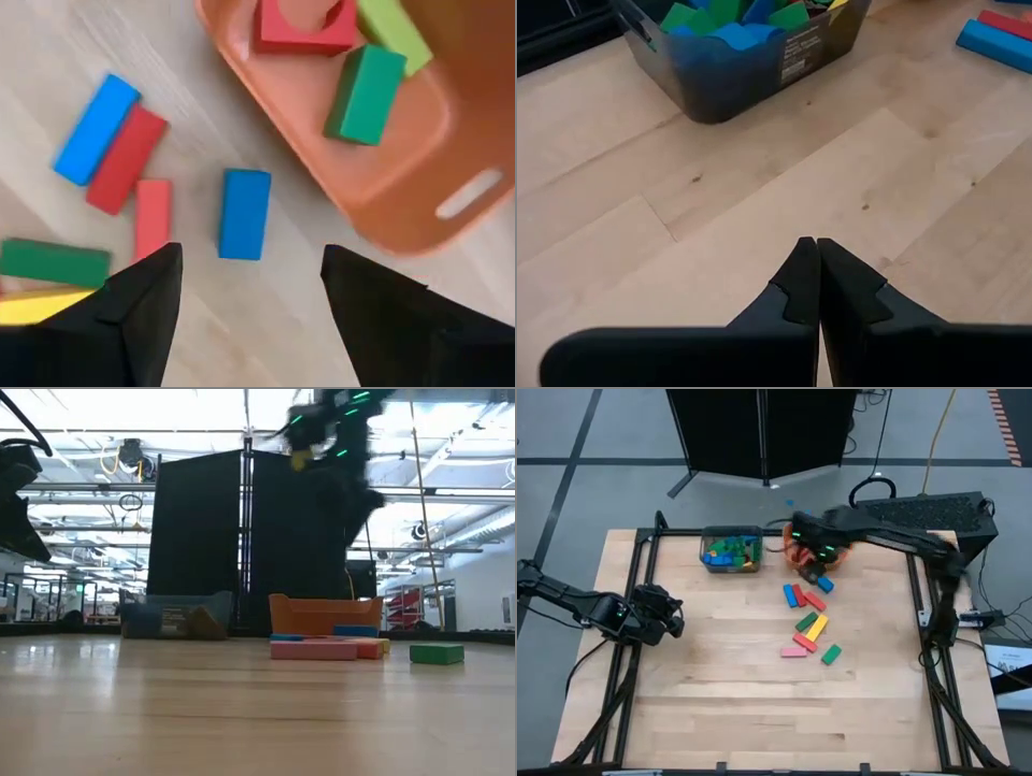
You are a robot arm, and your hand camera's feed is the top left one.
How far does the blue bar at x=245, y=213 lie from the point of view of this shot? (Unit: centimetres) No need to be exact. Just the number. 24
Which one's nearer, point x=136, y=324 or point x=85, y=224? point x=136, y=324
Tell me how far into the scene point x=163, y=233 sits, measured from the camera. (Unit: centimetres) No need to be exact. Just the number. 24
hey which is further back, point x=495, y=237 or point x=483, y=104 point x=495, y=237
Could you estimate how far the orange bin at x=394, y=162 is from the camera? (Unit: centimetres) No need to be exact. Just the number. 28
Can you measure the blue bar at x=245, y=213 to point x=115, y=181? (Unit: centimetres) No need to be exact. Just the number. 9
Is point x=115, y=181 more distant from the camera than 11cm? Yes
